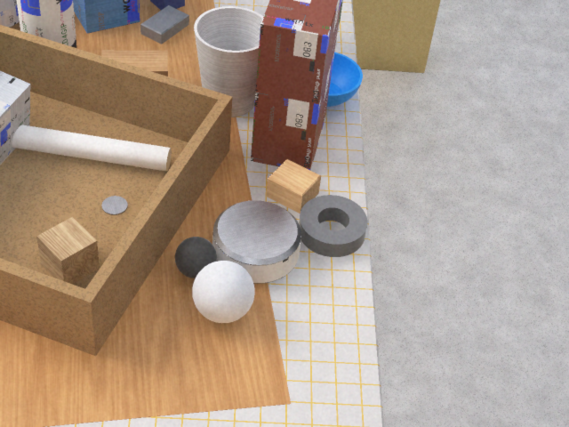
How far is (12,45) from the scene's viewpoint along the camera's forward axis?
1.09m

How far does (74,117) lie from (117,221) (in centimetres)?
16.7

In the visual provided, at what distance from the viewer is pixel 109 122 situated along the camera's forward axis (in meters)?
1.10

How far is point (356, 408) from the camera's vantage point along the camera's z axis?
0.87 meters

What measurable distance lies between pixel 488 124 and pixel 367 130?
1.071 ft

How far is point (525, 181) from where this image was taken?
2.48 metres

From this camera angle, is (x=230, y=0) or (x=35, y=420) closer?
(x=35, y=420)

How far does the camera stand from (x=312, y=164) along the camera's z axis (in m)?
1.08

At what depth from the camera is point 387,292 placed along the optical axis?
2.20 m

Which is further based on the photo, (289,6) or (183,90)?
(183,90)

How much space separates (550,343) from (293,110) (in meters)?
1.31

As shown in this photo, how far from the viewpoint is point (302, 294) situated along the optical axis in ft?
3.13

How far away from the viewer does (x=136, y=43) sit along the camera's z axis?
120.7cm

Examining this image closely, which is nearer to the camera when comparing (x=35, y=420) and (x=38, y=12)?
(x=35, y=420)

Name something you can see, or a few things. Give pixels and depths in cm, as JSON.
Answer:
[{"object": "ball", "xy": [223, 292], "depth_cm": 88.3}]

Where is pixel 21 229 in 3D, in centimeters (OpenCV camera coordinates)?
(-25.7, 1.6, 97.9)

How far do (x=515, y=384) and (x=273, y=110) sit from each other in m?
1.23

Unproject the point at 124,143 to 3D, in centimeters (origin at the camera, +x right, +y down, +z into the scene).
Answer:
(-16.6, -7.3, 103.9)
